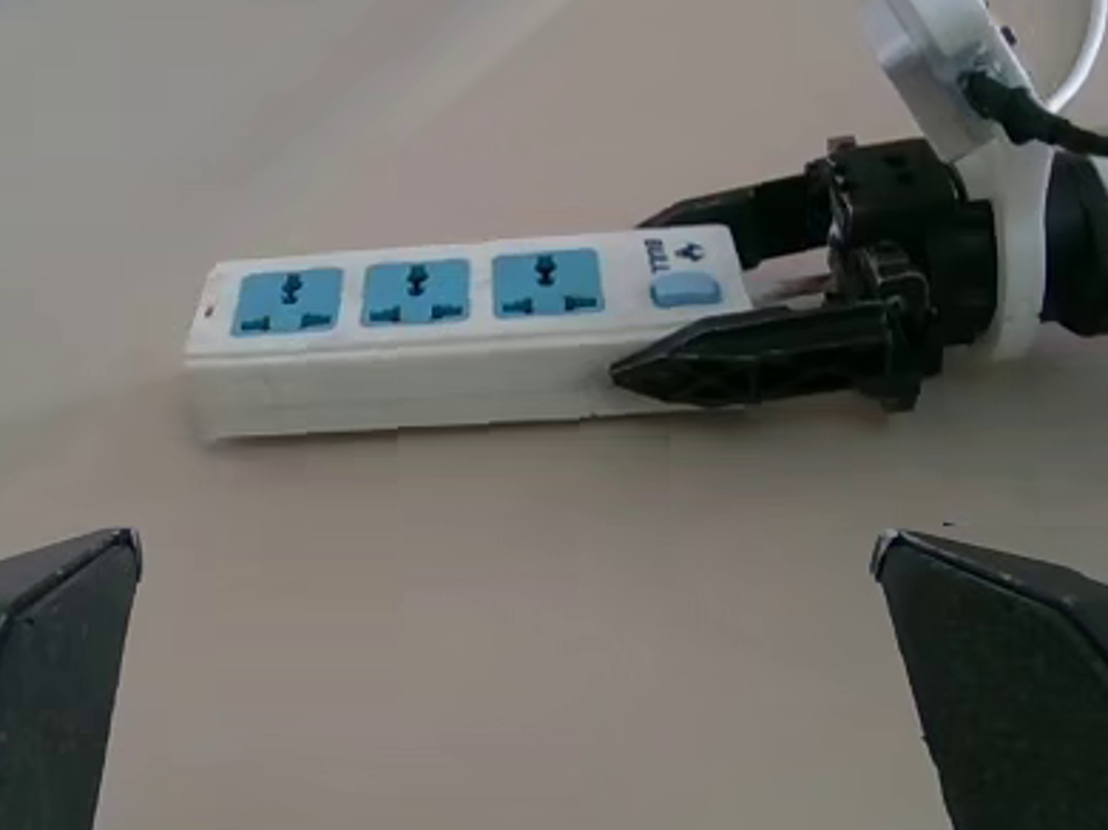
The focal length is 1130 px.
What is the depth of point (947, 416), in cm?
33.4
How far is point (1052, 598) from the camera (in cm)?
7.7
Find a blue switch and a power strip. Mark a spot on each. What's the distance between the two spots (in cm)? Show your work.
Blue switch: pixel (671, 288), depth ≈ 33.3 cm
Power strip: pixel (438, 336), depth ≈ 33.7 cm
Offset in the image plane ≈ 7.0 cm
Depth offset = 33.7 - 33.3 = 0.4 cm
Total distance = sqrt(offset in the image plane^2 + depth offset^2) = sqrt(7.0^2 + 0.4^2) = 7.0 cm
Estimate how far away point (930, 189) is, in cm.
31.1
